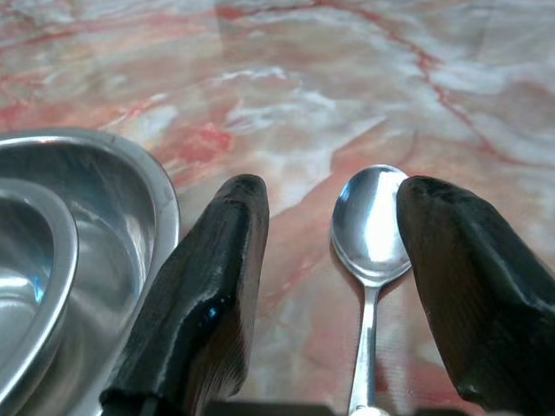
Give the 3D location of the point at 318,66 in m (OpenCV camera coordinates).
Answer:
(0.033, -0.115, 0.287)

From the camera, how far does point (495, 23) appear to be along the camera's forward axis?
1.102ft

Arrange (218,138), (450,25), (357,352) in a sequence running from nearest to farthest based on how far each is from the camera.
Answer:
(357,352)
(218,138)
(450,25)

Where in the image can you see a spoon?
(373,234)

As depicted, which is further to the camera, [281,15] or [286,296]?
[281,15]

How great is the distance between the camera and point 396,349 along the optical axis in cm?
11.6

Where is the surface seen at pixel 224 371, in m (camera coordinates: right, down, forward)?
(-0.010, 0.029, 0.064)

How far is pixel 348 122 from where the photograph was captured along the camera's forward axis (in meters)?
0.219

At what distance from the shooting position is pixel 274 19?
15.10 inches

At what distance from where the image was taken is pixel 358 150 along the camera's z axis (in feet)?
0.643

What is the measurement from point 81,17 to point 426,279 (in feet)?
1.799

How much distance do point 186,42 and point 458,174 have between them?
0.293 m

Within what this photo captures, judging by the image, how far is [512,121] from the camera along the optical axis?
0.209m

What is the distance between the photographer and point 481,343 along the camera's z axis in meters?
0.061

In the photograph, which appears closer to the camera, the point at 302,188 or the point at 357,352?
the point at 357,352

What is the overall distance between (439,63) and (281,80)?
0.127 meters

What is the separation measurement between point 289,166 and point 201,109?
0.307 feet

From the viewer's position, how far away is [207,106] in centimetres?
24.7
